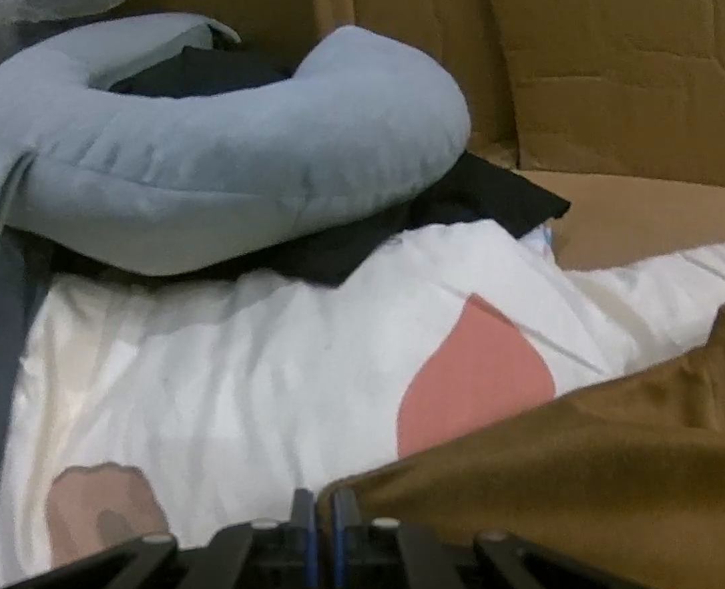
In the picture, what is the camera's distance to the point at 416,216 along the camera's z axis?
0.245 m

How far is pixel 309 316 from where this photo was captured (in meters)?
0.197

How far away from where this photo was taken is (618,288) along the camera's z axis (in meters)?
0.242

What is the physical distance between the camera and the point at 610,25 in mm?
294

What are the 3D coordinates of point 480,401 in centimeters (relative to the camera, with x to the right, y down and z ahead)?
(4.2, 3.7, 17.0)

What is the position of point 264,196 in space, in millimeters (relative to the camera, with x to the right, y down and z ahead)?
(-38, -39, 194)

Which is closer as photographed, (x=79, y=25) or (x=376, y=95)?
(x=376, y=95)

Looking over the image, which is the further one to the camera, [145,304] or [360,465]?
[145,304]

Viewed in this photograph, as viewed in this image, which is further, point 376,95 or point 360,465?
point 376,95

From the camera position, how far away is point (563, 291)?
207 millimetres

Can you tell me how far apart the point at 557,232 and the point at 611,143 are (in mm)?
108

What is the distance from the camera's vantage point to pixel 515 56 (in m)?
0.342

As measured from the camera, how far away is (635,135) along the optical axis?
0.346 meters

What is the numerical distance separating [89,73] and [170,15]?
0.125m

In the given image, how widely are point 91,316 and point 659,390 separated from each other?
0.833 feet

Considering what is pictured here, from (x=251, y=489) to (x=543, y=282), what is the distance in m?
0.143

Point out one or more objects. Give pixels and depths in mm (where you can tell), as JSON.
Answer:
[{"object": "blue neck pillow", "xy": [217, 166], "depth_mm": 183}, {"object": "brown T-shirt", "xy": [623, 514]}]

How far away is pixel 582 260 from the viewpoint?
30.4cm
